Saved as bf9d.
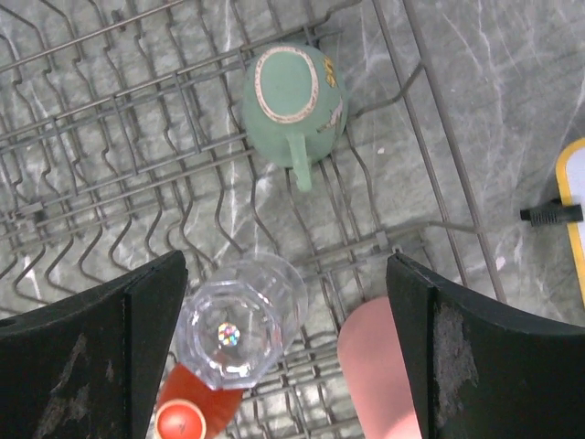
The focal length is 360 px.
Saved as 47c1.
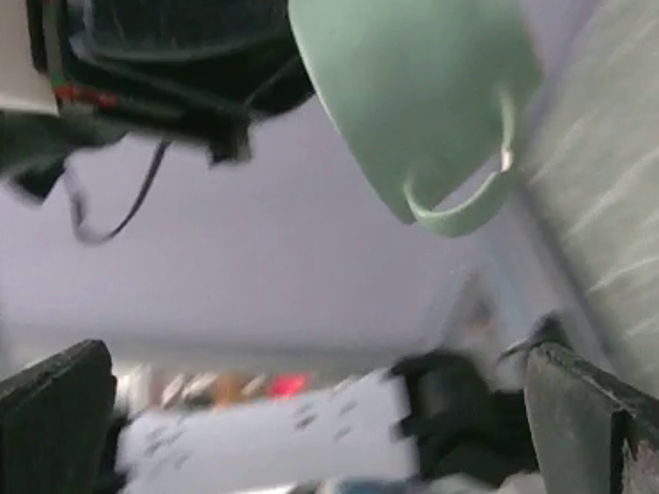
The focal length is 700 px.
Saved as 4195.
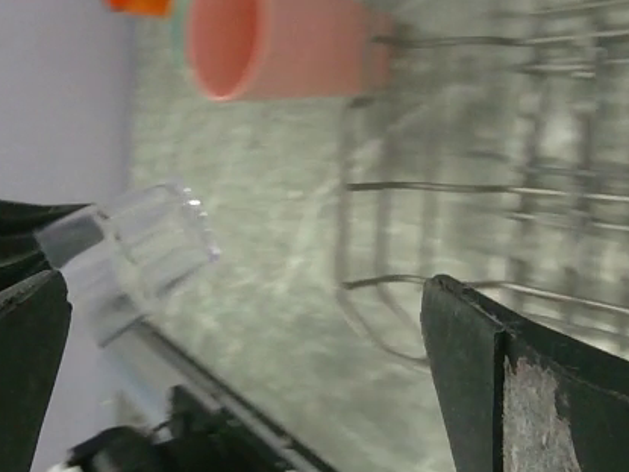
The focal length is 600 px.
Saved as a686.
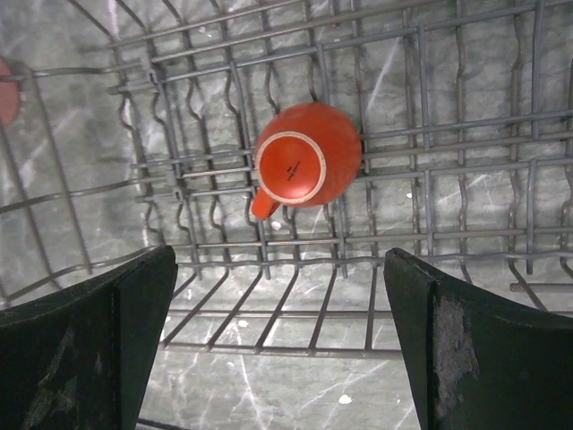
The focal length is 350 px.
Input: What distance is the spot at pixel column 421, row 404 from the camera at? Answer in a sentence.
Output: That's 111 millimetres.
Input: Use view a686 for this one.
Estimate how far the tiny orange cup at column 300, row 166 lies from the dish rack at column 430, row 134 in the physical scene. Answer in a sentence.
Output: That's roughly 96 millimetres.
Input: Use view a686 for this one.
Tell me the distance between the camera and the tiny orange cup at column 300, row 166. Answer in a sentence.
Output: That's 181 millimetres.
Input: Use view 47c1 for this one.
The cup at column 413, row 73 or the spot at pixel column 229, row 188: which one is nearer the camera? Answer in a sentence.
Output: I'd say the cup at column 413, row 73.
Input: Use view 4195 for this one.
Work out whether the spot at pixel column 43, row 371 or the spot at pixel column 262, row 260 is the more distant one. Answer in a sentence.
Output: My answer is the spot at pixel column 262, row 260.
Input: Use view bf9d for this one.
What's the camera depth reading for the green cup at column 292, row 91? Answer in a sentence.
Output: It's roughly 233 millimetres from the lens.
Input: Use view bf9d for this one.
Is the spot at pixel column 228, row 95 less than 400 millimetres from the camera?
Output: yes
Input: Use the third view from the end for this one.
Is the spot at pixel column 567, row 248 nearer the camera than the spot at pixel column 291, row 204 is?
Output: yes
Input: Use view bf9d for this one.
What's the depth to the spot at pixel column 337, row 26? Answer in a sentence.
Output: I'd estimate 297 millimetres.
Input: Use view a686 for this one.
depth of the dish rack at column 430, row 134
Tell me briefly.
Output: Roughly 222 millimetres from the viewpoint.
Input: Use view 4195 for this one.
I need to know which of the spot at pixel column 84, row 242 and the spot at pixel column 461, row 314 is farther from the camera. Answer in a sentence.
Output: It would be the spot at pixel column 84, row 242.
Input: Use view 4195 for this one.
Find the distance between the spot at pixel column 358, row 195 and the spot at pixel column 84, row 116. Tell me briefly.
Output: About 422 millimetres, straight-line.
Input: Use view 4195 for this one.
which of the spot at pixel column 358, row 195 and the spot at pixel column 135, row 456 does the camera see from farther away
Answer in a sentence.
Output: The spot at pixel column 135, row 456, it's more distant.
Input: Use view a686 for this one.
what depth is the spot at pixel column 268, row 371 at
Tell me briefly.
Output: Close to 306 millimetres.
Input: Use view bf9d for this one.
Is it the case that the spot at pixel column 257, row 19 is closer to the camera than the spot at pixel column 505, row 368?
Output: no
